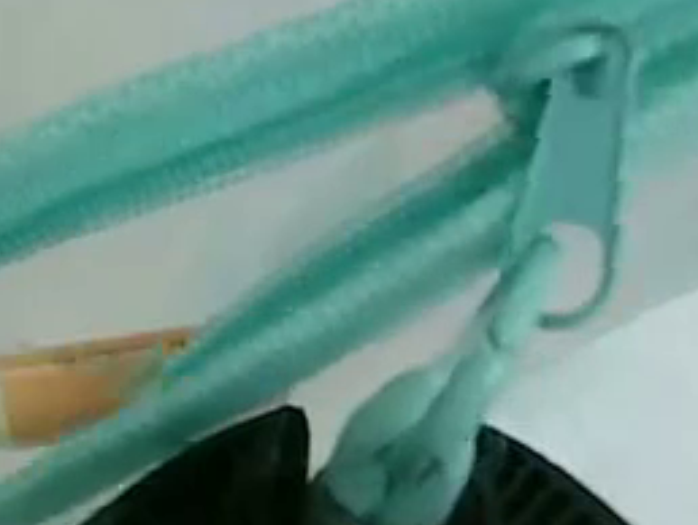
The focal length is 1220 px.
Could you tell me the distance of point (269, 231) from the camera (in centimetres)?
32.1

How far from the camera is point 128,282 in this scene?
316 millimetres

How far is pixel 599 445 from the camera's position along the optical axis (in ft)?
1.07

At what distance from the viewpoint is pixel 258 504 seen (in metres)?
0.12

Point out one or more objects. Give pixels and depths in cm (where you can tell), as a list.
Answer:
- mint-green pouch (328, 198): 32.3 cm
- wooden pencil (25, 399)

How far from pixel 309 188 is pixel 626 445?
0.11 m

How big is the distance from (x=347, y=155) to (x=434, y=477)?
8.23 inches

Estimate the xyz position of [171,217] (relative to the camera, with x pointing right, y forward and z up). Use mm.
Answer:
(-46, 318, 12)

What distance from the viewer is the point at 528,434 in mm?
323

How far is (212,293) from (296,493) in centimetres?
19.0

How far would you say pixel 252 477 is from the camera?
0.403 ft

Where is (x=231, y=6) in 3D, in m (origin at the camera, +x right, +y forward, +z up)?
(-0.031, 0.325, 0.068)

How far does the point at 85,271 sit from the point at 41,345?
0.02m

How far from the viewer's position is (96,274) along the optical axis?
0.32 meters

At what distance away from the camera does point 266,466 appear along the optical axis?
12.5cm
